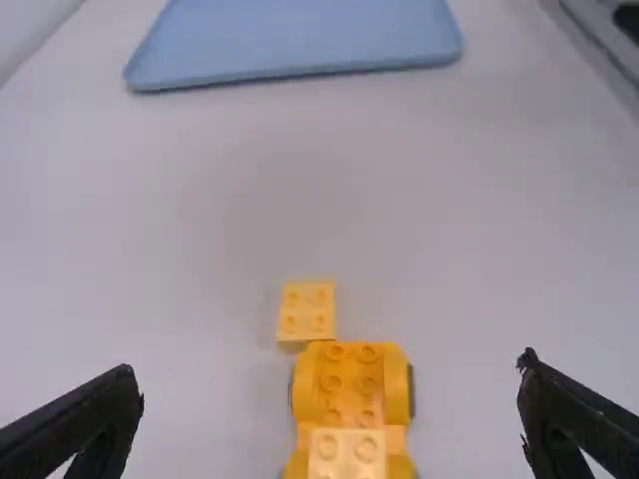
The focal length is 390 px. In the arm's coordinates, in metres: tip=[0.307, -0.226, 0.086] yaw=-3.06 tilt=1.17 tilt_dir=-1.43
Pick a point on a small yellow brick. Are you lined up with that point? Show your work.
Small yellow brick: pixel (307, 312)
Spot straight below the gripper: (360, 461)
Offset right in the image ≈ -0.028 m
Offset up in the image ≈ 0.082 m
Image right, in the arm's axes = (cos(yaw), sin(yaw)) = (cos(-3.06), sin(-3.06)) = (-0.997, -0.082)
Image up, in the arm's axes = (-sin(yaw), cos(yaw)) = (0.082, -0.997)
Move = offset right × image right + offset up × image up = -0.028 × (-0.997, -0.082) + 0.082 × (0.082, -0.997) = (0.035, -0.079) m
Target = tip + move = (0.307, -0.226) + (0.035, -0.079) = (0.342, -0.305) m
Distance to move = √(0.035² + (-0.079)²) = 0.086 m
Lined up (within 0.02 m)? 0.086 ≥ 0.02, so no
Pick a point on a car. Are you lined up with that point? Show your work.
Car: pixel (351, 394)
Spot straight below the gripper: (360, 461)
Offset right in the image ≈ -0.004 m
Offset up in the image ≈ 0.033 m
Image right, in the arm's axes = (cos(yaw), sin(yaw)) = (cos(-3.06), sin(-3.06)) = (-0.997, -0.082)
Image up, in the arm's axes = (-sin(yaw), cos(yaw)) = (0.082, -0.997)
Move = offset right × image right + offset up × image up = -0.004 × (-0.997, -0.082) + 0.033 × (0.082, -0.997) = (0.007, -0.033) m
Target = tip + move = (0.307, -0.226) + (0.007, -0.033) = (0.314, -0.259) m
Distance to move = √(0.007² + (-0.033)²) = 0.034 m
Lined up (within 0.02 m)? 0.034 ≥ 0.02, so no
